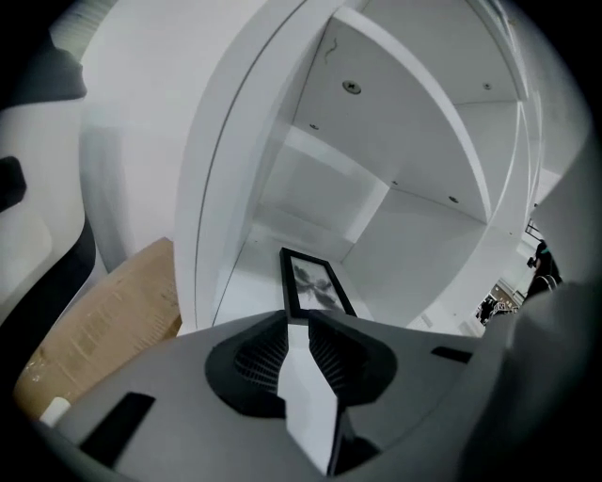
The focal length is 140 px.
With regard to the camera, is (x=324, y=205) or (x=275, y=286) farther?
(x=324, y=205)

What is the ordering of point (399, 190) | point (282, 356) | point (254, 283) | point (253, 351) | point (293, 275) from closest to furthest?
point (253, 351)
point (282, 356)
point (254, 283)
point (293, 275)
point (399, 190)

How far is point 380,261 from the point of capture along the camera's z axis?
10.11 inches

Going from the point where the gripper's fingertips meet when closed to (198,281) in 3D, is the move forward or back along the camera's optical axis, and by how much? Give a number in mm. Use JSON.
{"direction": "back", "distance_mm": 31}

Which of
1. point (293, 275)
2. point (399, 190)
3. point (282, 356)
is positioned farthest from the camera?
point (399, 190)

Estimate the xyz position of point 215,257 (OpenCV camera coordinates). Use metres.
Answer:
(-0.048, 0.010, 0.073)

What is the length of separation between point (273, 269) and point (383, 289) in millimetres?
199

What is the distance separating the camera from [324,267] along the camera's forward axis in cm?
27.0

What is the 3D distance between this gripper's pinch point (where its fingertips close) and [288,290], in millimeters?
75

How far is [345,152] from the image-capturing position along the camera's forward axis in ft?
0.800

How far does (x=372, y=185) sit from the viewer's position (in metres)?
0.295

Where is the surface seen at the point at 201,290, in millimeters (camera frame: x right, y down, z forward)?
(-67, 35, 83)

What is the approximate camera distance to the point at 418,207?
206 mm

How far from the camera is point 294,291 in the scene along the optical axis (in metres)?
0.184

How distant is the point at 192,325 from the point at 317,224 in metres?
0.288

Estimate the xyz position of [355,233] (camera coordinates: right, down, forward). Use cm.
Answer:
(13.8, -1.5, 34.2)

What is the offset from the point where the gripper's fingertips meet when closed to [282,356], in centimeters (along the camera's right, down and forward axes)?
(-2.2, 3.8, -1.7)

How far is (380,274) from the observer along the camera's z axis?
248 millimetres

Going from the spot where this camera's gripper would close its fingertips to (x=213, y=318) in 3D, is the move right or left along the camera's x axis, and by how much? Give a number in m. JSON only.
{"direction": "left", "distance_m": 0.087}

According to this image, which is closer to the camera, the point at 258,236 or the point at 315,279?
the point at 315,279

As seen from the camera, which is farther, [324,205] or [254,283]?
[324,205]

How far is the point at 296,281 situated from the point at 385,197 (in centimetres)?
26.7

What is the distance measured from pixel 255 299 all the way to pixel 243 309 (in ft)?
0.066

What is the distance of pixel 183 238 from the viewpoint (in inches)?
2.47

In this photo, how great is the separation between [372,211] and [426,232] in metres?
0.147

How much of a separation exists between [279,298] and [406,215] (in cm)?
26.1

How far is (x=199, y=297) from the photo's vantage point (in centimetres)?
8.5
